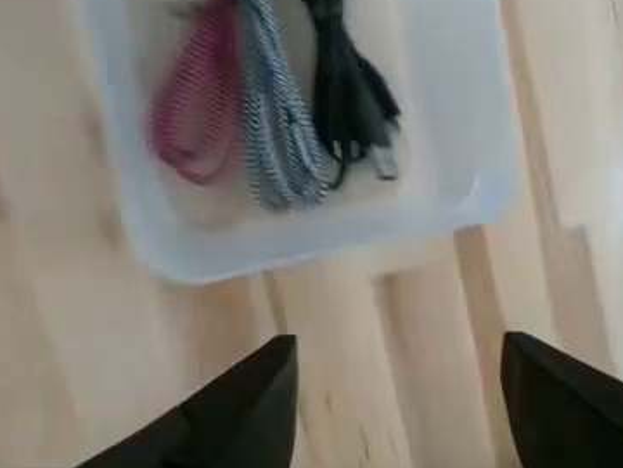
### How far into the scene is point (308, 136), counting from the camera?
It's roughly 235 mm from the lens.

### Give me the depth of point (305, 243).
Around 250 mm.

### Say the depth of point (168, 9).
I'd say 226 mm.

### Going by depth from the camera, is point (303, 463) the nearer one relative to point (4, 201)? Write 1 for yes and 0 for no.
0

